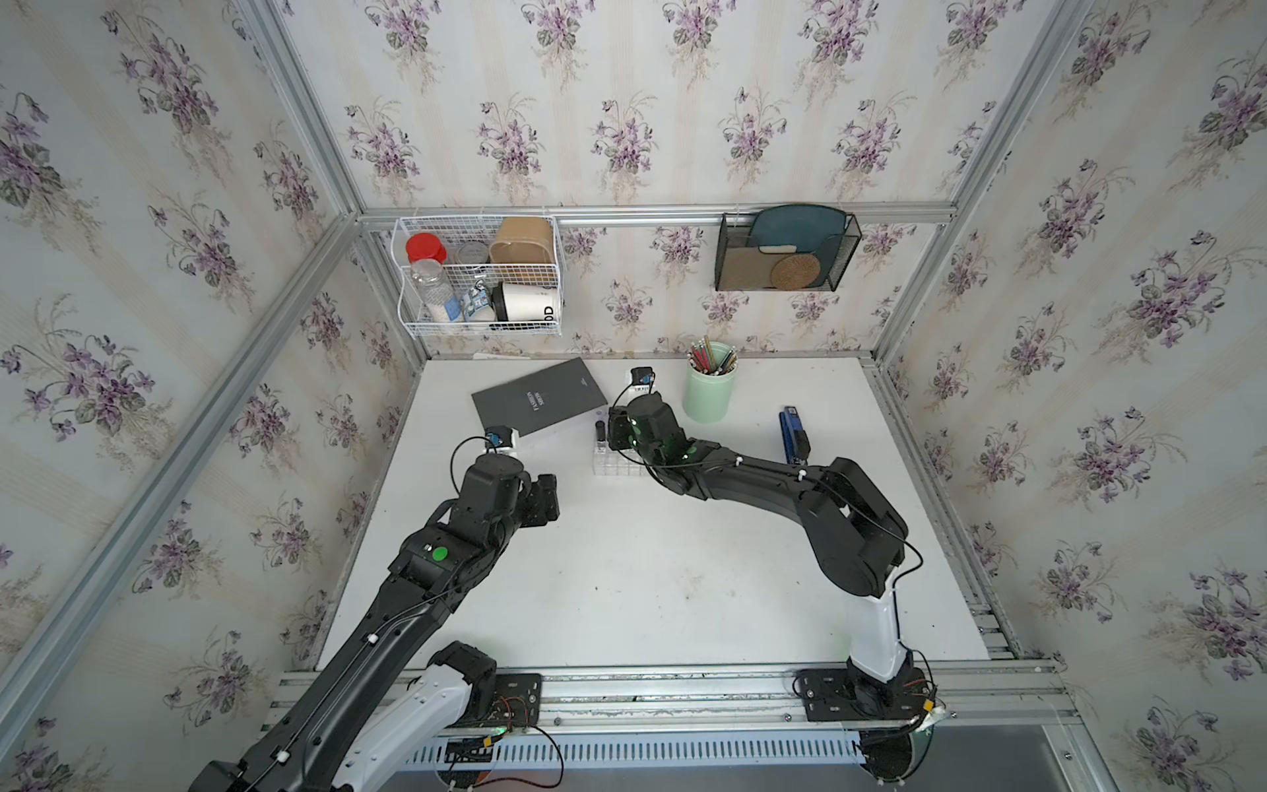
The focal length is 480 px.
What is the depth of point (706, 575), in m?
0.874
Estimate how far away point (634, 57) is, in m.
0.794
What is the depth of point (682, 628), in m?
0.818
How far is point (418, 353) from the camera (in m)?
1.221
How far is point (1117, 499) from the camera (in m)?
0.691
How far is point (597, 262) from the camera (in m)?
1.080
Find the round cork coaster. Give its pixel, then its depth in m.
(790, 273), 0.994 m
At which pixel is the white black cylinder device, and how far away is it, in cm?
(511, 301), 94.1 cm
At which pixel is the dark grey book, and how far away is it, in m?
(487, 402), 1.096 m
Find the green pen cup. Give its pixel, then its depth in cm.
(713, 371), 98.1 cm
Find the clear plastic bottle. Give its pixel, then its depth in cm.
(435, 294), 92.9 cm
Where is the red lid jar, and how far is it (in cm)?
(419, 245), 93.0 cm
